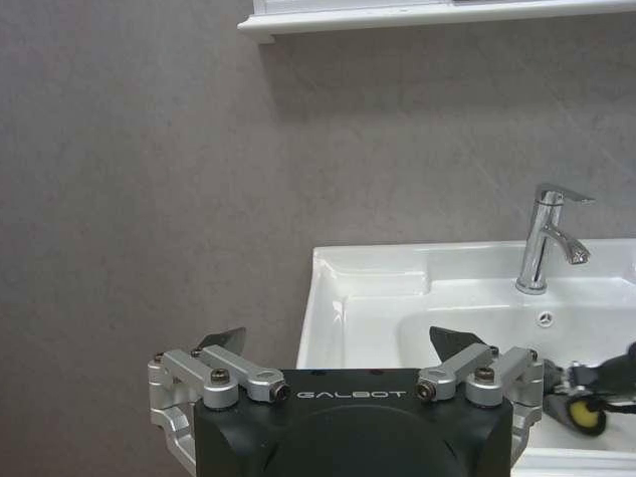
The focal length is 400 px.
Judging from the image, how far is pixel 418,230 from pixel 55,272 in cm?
76.2
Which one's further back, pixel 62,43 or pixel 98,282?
pixel 98,282
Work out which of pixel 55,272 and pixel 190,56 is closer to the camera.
pixel 190,56
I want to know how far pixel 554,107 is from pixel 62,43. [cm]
84.9
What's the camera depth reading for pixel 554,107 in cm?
66.6
